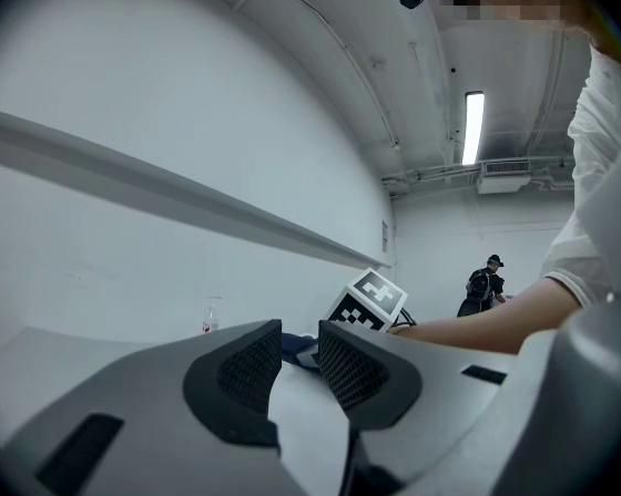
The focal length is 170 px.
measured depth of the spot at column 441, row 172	2.43 m
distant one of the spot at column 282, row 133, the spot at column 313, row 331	The spot at column 313, row 331
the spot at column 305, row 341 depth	0.28 m
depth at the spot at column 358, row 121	1.87 m
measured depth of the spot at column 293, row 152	1.07 m
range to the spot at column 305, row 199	1.15 m
